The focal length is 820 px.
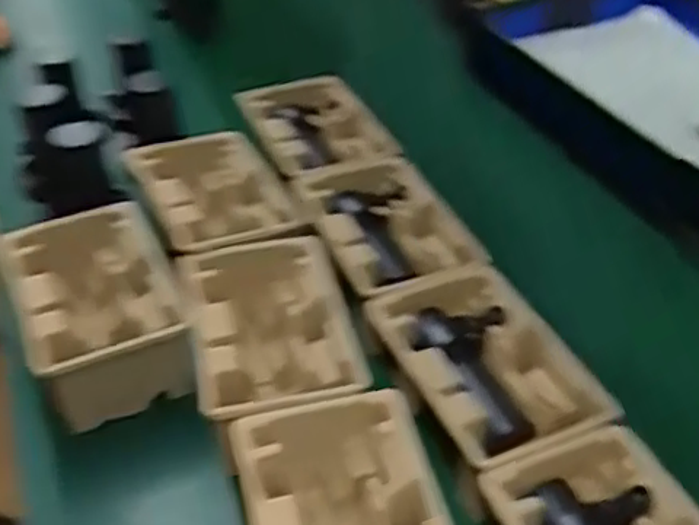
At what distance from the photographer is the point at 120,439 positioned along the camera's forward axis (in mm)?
805

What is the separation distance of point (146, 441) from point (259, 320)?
0.21 metres

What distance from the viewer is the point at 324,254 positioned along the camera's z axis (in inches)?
33.92

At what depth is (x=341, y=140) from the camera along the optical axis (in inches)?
42.71

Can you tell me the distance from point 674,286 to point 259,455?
820 millimetres

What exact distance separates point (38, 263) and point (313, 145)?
39.0 centimetres

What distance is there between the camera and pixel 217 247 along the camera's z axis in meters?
0.88

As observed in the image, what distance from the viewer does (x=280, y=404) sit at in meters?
0.71

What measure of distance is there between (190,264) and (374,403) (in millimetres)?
258

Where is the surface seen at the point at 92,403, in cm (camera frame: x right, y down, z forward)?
(-24.5, 13.4, 79.1)

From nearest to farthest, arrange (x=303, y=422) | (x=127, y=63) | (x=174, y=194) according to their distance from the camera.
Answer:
(x=303, y=422) → (x=174, y=194) → (x=127, y=63)

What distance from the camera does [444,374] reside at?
759 mm

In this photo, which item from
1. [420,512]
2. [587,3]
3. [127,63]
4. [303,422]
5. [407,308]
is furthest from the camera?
[587,3]

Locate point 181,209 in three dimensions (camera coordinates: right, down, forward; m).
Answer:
(-0.184, -0.058, 0.908)

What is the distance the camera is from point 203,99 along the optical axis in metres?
1.07

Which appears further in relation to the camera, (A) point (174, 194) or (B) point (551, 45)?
(B) point (551, 45)

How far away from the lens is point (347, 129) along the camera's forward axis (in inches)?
44.41

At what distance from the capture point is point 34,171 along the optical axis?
1.03 metres

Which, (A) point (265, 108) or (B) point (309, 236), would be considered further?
(A) point (265, 108)

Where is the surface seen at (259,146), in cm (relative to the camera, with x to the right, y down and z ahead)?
(-11.4, -14.8, 105.5)

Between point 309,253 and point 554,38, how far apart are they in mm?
853

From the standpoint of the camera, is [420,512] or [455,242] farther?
[455,242]

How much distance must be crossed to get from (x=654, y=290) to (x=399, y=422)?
0.76m
